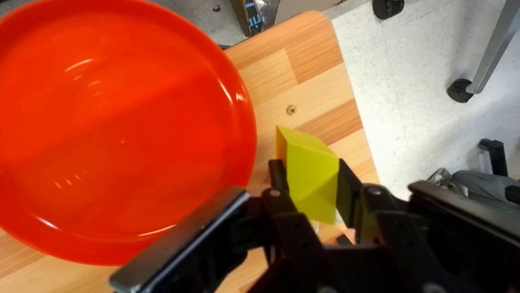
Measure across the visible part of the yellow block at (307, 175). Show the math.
Actual size ~ 2.7 cm
Endpoints: (287, 175), (337, 175)
Apparent size = 337 - 287 = 50 px
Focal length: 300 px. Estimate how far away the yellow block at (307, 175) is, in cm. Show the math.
Depth = focal length * actual size / apparent size = 300 * 2.7 / 50 = 16.2 cm
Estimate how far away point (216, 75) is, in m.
0.216
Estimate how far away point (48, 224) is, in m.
0.224
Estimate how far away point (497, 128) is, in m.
1.070
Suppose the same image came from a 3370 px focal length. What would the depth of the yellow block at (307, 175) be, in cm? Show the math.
Depth = focal length * actual size / apparent size = 3370 * 2.7 / 50 = 182.0 cm
